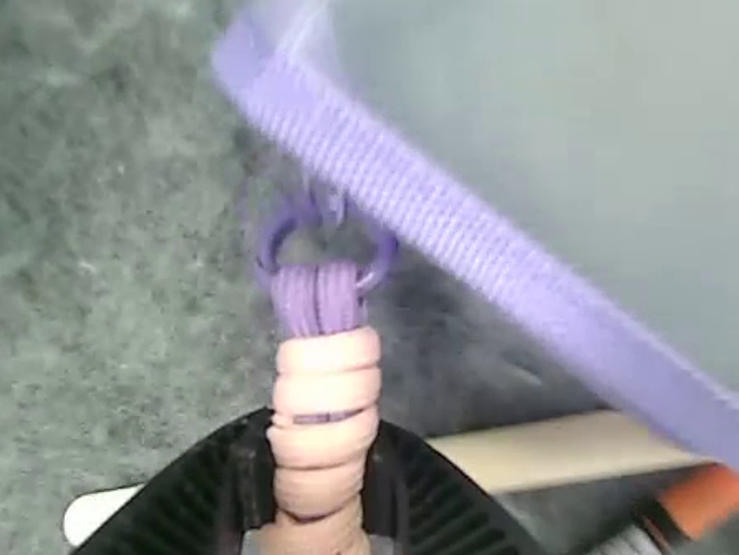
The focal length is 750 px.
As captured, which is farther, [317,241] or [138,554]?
[317,241]

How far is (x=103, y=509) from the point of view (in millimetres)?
148

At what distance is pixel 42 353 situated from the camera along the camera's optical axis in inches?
5.62

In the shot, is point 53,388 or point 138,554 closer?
point 138,554

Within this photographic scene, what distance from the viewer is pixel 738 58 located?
0.132 metres

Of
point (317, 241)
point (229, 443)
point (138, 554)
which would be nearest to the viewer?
point (138, 554)

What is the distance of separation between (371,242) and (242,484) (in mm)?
50

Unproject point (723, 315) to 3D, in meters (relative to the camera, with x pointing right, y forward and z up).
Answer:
(0.069, 0.146, -0.007)

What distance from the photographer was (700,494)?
150 millimetres

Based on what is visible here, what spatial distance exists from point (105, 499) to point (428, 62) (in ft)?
0.344

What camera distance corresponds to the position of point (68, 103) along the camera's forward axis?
0.130 m

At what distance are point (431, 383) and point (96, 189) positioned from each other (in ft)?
0.237

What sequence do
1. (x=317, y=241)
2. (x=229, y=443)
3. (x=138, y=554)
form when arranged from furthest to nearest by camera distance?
1. (x=317, y=241)
2. (x=229, y=443)
3. (x=138, y=554)

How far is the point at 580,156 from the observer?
136mm

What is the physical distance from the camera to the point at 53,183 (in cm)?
13.4

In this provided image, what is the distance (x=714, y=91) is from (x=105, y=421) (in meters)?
0.129

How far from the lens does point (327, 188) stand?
13.4cm

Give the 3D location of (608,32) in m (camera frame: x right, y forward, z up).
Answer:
(0.041, 0.130, 0.042)

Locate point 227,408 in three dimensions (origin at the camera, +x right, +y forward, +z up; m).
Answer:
(-0.028, 0.147, -0.026)

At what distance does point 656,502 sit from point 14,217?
139mm

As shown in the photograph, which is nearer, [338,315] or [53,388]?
[338,315]

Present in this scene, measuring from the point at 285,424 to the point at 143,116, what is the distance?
59 millimetres

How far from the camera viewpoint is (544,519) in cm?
15.7
